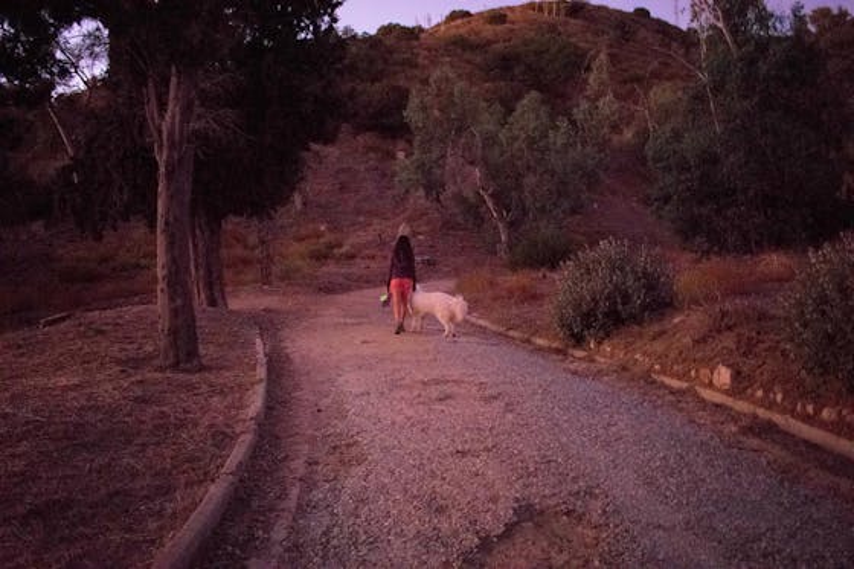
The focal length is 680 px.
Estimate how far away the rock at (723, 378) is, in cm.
707.2
